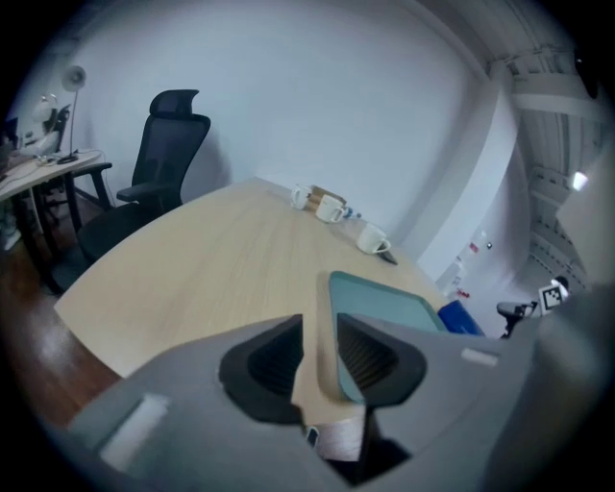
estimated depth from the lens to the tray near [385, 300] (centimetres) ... 30.2
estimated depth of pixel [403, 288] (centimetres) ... 38.3
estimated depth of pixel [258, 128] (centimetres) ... 69.3
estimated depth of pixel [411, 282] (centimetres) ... 45.1
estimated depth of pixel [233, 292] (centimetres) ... 17.9
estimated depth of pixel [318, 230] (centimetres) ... 50.8
